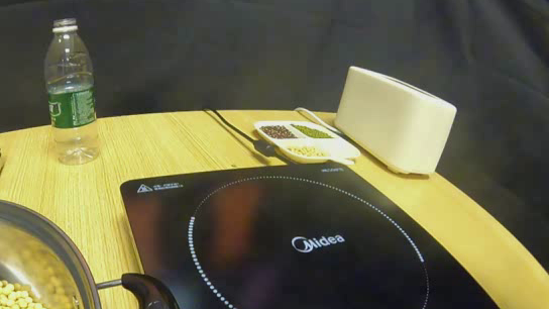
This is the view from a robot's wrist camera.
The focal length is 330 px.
Input: Say the depth of the spot at (381, 300). Report lengths in mm. Answer in a sentence.
Output: Seen from the camera, the spot at (381, 300) lies at a depth of 188 millimeters.
Input: How far does the spot at (39, 97) lie from the point of view of this shot? Report lengths in mm. Answer in a sentence.
Output: In camera coordinates, the spot at (39, 97) has a depth of 541 millimeters.
Input: If I drew a straight line from the spot at (304, 29) to the spot at (271, 3), how long would it be? Report lengths in mm. Answer in a sentence.
Output: A straight line from the spot at (304, 29) to the spot at (271, 3) would be 99 millimeters long.
Input: closer to camera: the spot at (77, 92) or the spot at (271, 3)? Answer in a sentence.
Output: Comparing the spot at (77, 92) and the spot at (271, 3), the smaller distance from the camera belongs to the spot at (77, 92).
Input: How far is the spot at (96, 167) located from the spot at (150, 254)? Report lengths in mm. Answer in a sentence.
Output: From the spot at (96, 167) to the spot at (150, 254) it is 261 millimeters.
